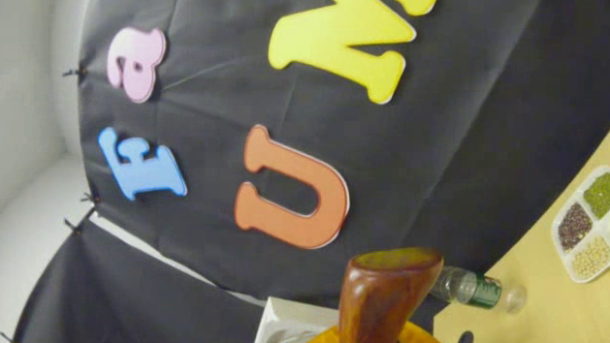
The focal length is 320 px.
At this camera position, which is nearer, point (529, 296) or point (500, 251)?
point (529, 296)

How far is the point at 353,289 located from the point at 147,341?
49.05 inches

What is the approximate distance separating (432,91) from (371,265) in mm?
551

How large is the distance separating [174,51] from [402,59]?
0.58 meters

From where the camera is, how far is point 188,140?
0.82 m

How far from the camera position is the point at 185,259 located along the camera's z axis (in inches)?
38.17

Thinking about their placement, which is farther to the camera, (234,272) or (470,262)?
(234,272)

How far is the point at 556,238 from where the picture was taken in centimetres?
38.1

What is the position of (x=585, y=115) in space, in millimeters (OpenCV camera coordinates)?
(526, -142, 412)

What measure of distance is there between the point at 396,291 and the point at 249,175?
0.74m

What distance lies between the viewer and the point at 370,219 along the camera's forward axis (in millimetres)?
710

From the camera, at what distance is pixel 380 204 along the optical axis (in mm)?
681

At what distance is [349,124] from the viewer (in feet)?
2.13

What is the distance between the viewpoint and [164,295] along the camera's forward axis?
2.827 feet

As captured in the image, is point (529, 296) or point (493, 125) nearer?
point (529, 296)

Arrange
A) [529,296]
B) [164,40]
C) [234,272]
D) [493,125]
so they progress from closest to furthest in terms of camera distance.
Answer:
[529,296], [493,125], [164,40], [234,272]

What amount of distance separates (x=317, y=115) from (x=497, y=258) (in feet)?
1.86

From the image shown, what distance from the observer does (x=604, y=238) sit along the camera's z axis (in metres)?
0.27

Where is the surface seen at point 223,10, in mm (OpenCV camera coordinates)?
(-210, -430, 630)

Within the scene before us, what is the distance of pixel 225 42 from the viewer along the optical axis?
0.67 metres

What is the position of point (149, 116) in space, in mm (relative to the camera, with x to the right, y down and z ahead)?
(-466, -189, 835)

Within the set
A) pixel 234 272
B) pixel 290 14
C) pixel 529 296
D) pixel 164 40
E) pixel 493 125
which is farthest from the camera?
pixel 234 272

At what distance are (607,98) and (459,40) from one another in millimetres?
329
